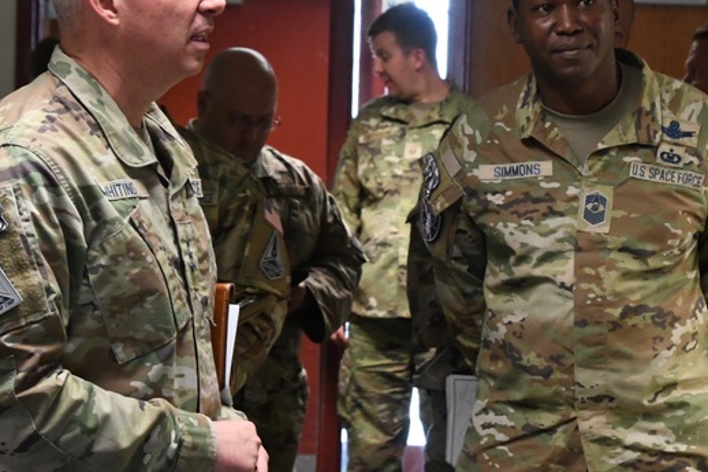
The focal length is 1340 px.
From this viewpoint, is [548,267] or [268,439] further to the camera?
[268,439]

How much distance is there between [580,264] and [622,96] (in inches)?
14.4

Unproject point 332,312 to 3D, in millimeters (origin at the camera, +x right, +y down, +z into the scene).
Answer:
(-55, 203, 3581)

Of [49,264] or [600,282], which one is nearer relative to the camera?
[49,264]

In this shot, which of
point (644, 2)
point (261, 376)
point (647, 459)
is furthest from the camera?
point (644, 2)

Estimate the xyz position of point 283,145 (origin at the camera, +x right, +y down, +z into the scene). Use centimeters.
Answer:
(-34, -45, 664)

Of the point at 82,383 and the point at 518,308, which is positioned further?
the point at 518,308

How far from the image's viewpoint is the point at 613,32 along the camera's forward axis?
247cm

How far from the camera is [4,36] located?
5.20m

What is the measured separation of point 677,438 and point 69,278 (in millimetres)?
1136

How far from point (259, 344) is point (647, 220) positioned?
3.94 feet

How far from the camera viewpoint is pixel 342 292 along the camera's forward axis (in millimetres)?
3637

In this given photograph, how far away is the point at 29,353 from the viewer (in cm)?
163

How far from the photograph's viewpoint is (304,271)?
3650 mm

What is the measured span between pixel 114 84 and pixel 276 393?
184 cm

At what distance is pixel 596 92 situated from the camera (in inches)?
97.5

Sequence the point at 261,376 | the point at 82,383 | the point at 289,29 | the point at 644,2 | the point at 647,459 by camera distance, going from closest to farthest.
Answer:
the point at 82,383
the point at 647,459
the point at 261,376
the point at 644,2
the point at 289,29

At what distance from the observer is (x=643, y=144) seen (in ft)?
7.89

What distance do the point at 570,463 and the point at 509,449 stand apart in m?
0.12

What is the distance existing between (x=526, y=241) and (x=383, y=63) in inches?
93.2

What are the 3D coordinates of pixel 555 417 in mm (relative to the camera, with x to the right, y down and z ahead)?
(353, 319, 2330)

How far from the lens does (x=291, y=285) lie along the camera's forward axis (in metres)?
3.58

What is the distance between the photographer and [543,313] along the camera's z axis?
236 centimetres
